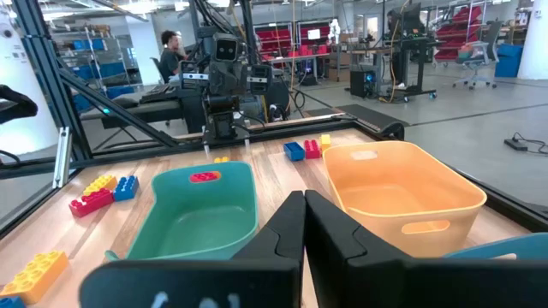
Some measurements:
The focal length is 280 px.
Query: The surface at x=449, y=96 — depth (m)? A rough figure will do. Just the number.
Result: 4.48
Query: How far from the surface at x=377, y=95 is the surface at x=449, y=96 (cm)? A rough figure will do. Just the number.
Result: 113
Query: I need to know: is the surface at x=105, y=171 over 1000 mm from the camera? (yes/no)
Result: No.
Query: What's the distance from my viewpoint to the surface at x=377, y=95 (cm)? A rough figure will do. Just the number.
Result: 480
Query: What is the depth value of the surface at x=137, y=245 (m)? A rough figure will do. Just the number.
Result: 0.31
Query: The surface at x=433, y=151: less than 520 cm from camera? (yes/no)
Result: Yes.
